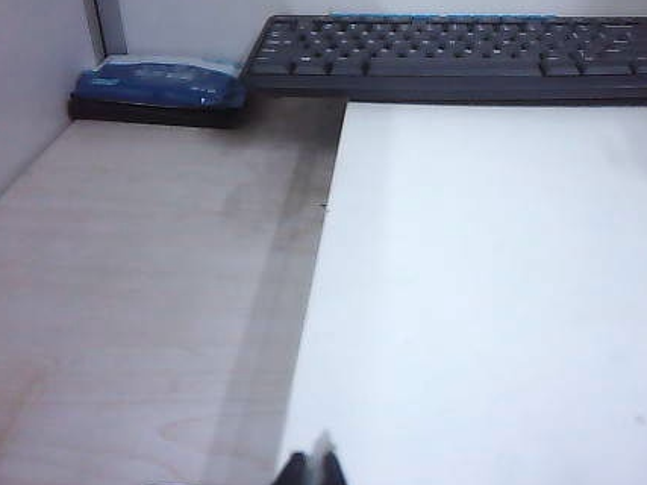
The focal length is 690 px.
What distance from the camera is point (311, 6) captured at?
549 millimetres

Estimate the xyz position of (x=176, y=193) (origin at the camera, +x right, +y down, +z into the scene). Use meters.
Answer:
(-0.094, -0.032, 0.450)

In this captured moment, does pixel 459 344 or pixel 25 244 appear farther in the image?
pixel 25 244

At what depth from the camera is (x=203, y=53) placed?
58.1 centimetres

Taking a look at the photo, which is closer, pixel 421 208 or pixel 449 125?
pixel 421 208

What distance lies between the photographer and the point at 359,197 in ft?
1.142

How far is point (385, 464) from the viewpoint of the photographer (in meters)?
0.219

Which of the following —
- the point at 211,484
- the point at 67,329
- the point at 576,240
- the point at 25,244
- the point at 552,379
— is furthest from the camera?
the point at 25,244

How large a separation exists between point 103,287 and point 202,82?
0.215 m

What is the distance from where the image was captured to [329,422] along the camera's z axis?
0.233 metres

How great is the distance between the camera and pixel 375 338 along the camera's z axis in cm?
26.4

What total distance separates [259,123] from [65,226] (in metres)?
0.171

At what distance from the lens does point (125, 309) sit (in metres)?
0.360

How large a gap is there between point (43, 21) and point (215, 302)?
0.266 m

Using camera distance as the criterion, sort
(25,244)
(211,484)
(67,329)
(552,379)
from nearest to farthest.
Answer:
(552,379) → (211,484) → (67,329) → (25,244)

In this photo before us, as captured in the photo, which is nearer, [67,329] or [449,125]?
[67,329]

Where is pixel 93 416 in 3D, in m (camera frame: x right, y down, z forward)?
(-0.096, 0.072, 0.304)

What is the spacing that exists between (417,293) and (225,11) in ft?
1.195

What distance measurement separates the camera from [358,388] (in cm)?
24.5

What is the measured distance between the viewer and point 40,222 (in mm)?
427

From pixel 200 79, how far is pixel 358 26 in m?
0.129

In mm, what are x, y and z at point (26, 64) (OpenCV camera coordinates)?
(-197, -120, 474)

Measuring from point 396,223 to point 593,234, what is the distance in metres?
0.093
